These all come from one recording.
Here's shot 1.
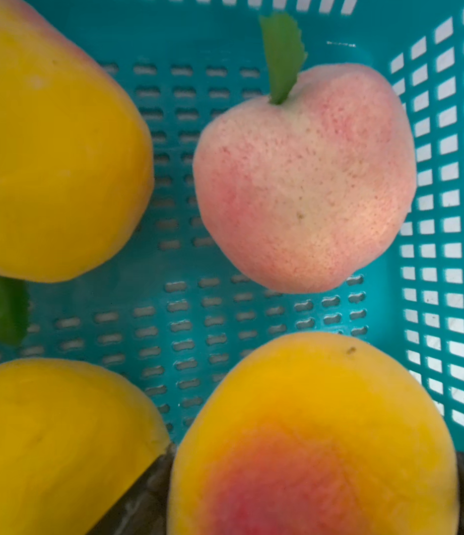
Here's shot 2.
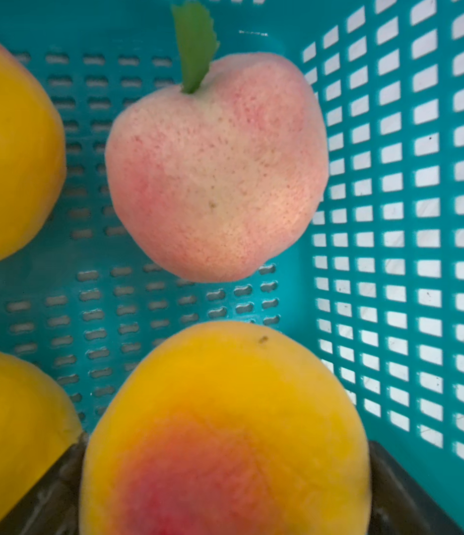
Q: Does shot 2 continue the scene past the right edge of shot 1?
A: yes
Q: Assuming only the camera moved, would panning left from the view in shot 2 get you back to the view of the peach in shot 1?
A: yes
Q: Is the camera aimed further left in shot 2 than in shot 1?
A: no
